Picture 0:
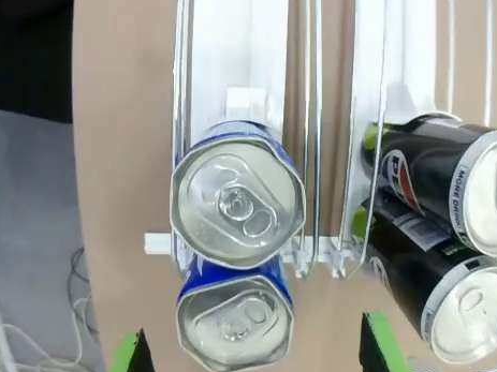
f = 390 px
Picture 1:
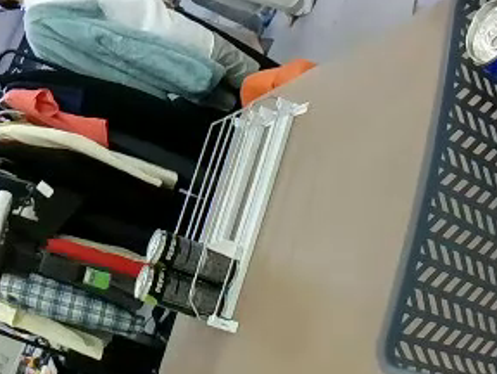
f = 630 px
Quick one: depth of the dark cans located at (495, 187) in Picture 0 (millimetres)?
143

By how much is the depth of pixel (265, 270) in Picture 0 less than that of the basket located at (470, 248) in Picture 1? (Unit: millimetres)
286

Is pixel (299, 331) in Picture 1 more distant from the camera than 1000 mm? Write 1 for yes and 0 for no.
0

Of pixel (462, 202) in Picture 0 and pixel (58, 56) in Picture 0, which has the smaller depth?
pixel (462, 202) in Picture 0

